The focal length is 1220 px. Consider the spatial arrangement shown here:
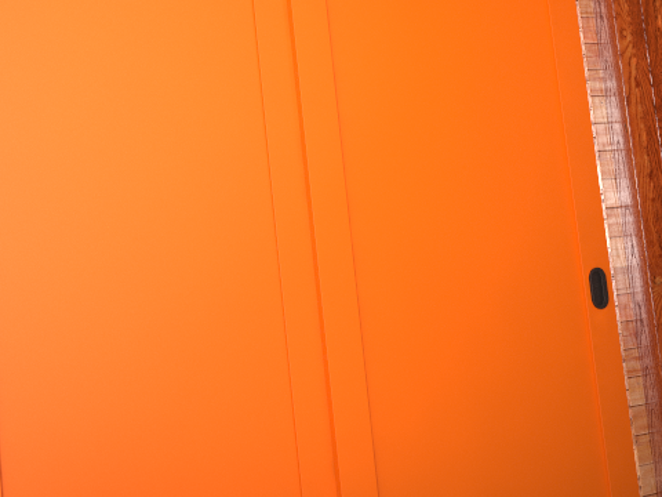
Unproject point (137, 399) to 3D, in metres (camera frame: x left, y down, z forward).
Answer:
(0.43, 0.33, 2.80)

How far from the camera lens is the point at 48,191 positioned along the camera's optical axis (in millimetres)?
2750

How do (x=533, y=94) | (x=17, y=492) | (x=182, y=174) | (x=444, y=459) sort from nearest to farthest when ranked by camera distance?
(x=17, y=492) → (x=182, y=174) → (x=444, y=459) → (x=533, y=94)

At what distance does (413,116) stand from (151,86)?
2.21 feet

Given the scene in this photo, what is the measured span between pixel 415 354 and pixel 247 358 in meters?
0.43

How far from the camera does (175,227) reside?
2.86 metres

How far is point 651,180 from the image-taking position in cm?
320

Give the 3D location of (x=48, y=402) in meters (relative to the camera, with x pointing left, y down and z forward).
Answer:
(0.60, 0.33, 2.72)

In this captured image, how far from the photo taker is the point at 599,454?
3.26 m

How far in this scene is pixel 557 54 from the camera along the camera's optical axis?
3.30 m

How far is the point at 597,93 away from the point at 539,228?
0.43 metres

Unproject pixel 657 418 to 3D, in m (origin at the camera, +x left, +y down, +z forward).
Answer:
(-0.88, 0.46, 3.28)

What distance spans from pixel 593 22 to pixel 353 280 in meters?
1.05

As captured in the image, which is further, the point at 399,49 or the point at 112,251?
the point at 399,49

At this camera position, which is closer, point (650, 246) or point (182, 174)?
point (182, 174)

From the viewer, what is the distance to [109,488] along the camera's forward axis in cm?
276

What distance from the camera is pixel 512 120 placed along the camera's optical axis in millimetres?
3233

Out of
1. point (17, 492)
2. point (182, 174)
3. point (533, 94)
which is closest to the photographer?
point (17, 492)

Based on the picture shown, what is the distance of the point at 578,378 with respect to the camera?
3.25 metres

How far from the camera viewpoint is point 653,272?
324 centimetres

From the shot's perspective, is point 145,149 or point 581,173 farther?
point 581,173

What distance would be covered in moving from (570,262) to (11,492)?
1.51 meters

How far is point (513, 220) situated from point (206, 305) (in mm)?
861
